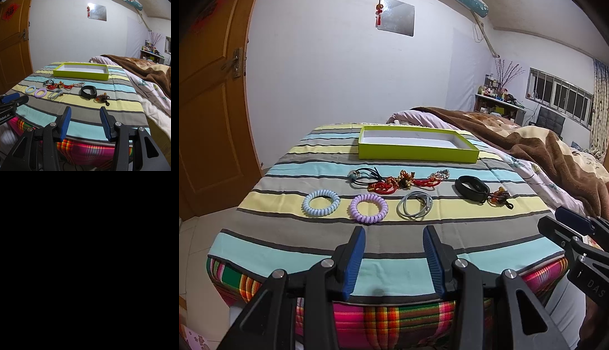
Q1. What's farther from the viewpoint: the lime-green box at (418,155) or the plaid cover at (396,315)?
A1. the lime-green box

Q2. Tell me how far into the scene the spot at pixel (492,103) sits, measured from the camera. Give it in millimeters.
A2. about 2165 mm

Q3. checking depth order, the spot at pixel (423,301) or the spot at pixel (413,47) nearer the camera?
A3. the spot at pixel (423,301)

